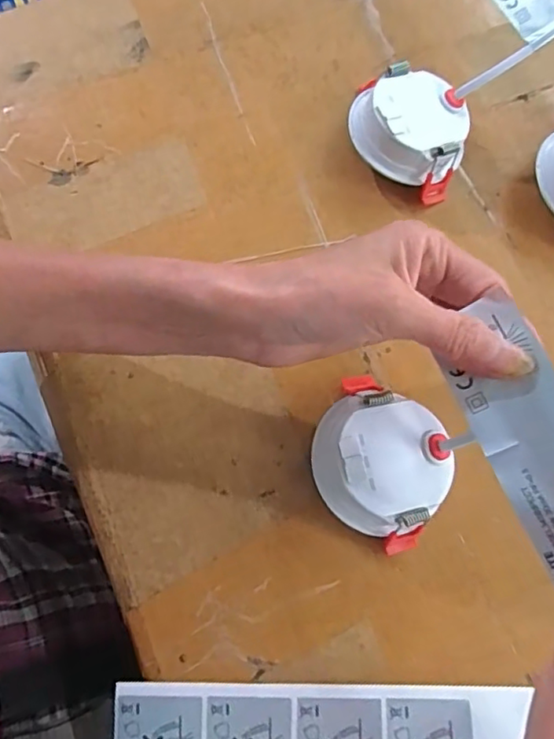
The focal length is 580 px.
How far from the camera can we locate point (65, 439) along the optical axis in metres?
0.313

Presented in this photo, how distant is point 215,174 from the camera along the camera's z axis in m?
0.348

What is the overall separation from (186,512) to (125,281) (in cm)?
12.7

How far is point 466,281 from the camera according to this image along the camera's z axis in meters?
0.248

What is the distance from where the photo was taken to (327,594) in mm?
300

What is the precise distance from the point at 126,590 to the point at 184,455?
0.072 meters

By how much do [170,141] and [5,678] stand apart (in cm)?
32.2

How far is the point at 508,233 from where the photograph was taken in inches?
13.63

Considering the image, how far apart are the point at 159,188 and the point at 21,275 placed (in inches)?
4.69

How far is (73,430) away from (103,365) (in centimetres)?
3.9

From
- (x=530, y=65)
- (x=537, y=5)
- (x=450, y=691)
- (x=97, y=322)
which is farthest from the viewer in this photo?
(x=530, y=65)

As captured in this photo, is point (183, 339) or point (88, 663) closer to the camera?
point (183, 339)

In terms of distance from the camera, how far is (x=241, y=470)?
0.310m

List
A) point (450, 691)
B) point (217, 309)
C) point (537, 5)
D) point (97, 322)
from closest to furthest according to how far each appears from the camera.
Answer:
point (217, 309) < point (97, 322) < point (450, 691) < point (537, 5)

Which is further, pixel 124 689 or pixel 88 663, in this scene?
pixel 88 663

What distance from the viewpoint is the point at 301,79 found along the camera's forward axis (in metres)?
0.364

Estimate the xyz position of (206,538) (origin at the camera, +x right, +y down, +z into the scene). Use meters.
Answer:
(-0.037, 0.086, 0.301)

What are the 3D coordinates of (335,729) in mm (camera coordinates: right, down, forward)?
(27, 168, 284)

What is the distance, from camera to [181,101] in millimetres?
357

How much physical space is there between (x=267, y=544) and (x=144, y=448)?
82 mm

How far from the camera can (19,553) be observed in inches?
13.93

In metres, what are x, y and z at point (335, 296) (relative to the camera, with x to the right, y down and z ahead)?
(0.023, -0.029, 0.224)
